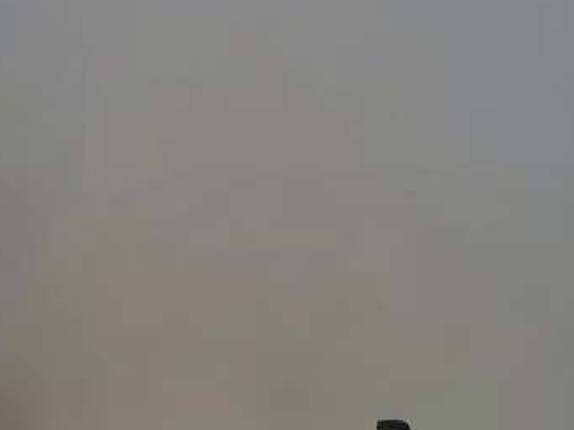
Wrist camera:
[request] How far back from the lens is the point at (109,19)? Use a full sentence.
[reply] Measured from the camera, the point at (109,19) is 0.386 metres away.
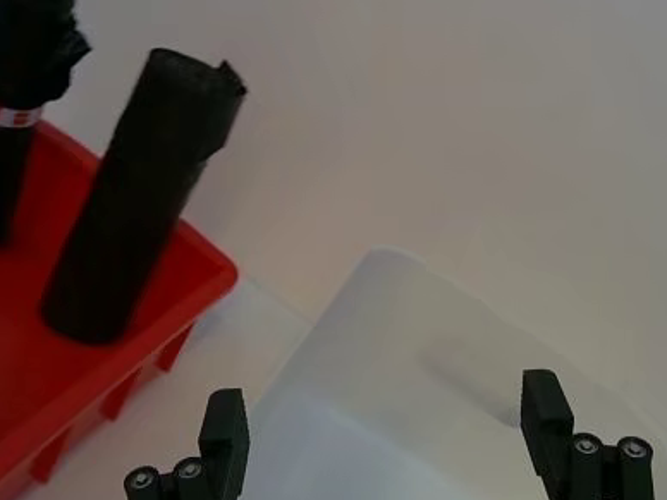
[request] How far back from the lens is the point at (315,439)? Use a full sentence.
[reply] Measured from the camera, the point at (315,439) is 0.400 metres away.
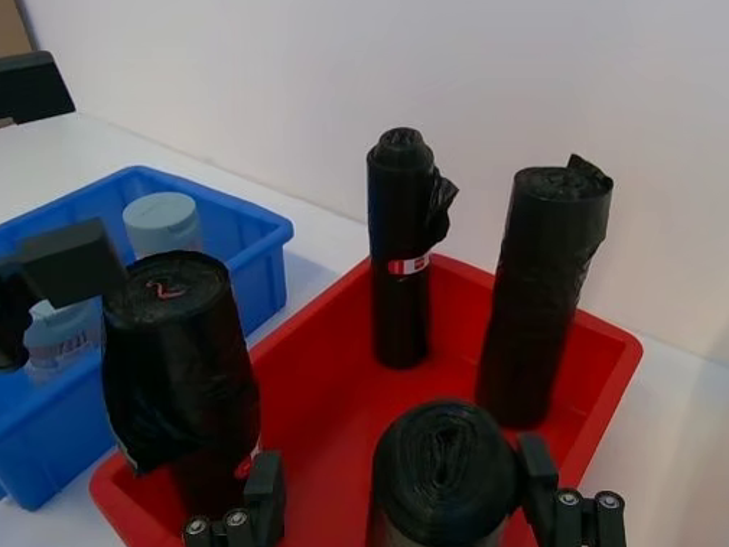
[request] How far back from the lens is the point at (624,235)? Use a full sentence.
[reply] Measured from the camera, the point at (624,235) is 0.398 metres away.
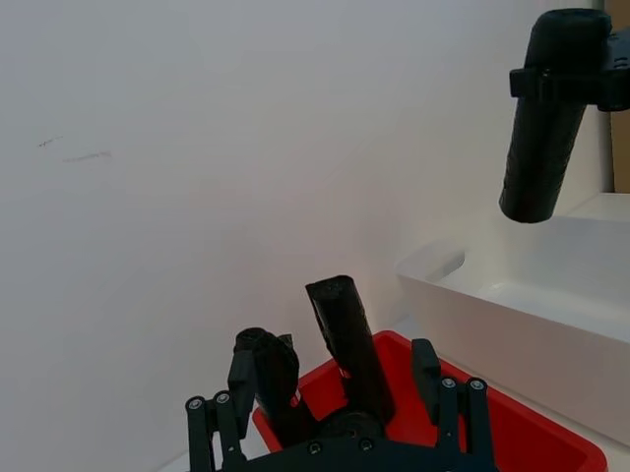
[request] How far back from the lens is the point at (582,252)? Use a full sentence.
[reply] Measured from the camera, the point at (582,252) is 0.468 metres away.
